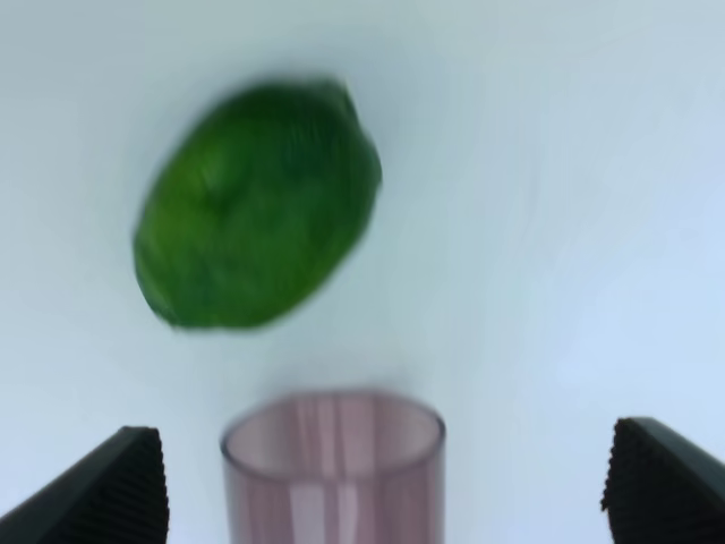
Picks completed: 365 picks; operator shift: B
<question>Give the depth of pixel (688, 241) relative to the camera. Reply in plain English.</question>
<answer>Approximately 23.7 cm.</answer>
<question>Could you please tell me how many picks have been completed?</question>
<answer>365 picks</answer>
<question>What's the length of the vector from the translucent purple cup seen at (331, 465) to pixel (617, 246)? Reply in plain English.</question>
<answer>My estimate is 12.6 cm.</answer>
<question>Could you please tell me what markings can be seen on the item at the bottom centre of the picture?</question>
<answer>It has pale vertical streaks that look like reflected light.</answer>
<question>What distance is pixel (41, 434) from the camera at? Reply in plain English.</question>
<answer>24.0 cm.</answer>
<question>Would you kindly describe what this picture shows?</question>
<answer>A blurry view of a green, lime-like fruit and a translucent purplish cup on a pale surface, with dark gripper fingers at the lower corners.</answer>
